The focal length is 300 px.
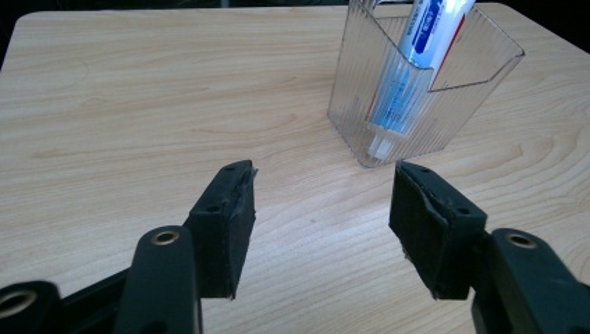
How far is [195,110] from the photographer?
0.286 m

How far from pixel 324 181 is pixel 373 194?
4.2 centimetres

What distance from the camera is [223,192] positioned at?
0.081m

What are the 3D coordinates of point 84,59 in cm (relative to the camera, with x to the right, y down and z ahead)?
(-21.9, -11.2, 31.1)

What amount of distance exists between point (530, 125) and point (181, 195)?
38.5 cm

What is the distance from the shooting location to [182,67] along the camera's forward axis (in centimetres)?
32.5

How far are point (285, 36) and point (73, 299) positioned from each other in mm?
394

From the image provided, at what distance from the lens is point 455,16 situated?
238 millimetres

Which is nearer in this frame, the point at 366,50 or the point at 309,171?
the point at 366,50

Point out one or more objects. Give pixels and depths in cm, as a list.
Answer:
- tube (425, 39): 23.8 cm

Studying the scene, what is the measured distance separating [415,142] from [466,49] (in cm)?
9.3

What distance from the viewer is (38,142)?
23.8 cm

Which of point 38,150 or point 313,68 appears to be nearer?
point 38,150

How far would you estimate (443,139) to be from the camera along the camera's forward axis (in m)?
0.281

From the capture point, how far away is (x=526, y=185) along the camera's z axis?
0.935 feet

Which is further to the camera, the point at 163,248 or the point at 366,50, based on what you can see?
the point at 366,50

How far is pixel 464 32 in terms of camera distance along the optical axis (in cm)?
26.0

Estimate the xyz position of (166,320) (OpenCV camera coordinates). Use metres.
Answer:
(-0.020, 0.024, 0.047)
